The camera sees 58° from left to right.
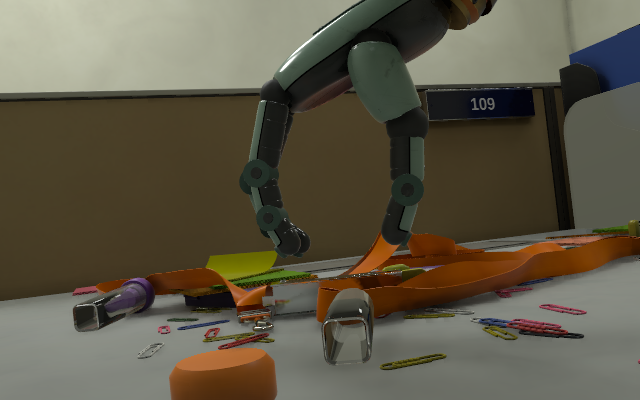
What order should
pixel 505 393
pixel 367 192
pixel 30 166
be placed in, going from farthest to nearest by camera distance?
pixel 367 192, pixel 30 166, pixel 505 393

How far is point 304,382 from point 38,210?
0.69m

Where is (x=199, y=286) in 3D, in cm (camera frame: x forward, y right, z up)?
(43.1, -9.1, -6.5)

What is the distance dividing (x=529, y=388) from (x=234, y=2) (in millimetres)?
2975

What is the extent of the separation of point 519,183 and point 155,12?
227.1 centimetres

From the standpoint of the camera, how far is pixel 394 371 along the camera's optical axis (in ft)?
0.68

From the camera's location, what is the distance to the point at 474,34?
132.41 inches

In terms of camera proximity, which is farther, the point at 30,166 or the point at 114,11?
the point at 114,11

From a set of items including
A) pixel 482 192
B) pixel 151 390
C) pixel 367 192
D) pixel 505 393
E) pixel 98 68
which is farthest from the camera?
pixel 98 68

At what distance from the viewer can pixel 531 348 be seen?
0.22 meters

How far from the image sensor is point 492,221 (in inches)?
39.63

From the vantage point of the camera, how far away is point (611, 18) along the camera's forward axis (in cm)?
328.9

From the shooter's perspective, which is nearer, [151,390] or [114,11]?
[151,390]

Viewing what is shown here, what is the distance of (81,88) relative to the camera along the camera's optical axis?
8.669ft

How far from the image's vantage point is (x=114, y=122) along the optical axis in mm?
814

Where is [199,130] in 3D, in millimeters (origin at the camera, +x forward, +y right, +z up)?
(853, -179, 104)

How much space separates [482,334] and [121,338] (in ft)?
0.69

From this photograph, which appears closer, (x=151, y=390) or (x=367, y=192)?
(x=151, y=390)

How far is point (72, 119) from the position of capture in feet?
2.61

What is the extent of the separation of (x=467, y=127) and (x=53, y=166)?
2.186 feet

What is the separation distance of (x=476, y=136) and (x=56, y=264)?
2.307 feet

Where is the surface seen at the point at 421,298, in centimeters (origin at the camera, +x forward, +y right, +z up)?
(33.0, 5.9, -5.7)

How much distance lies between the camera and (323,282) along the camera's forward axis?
357mm
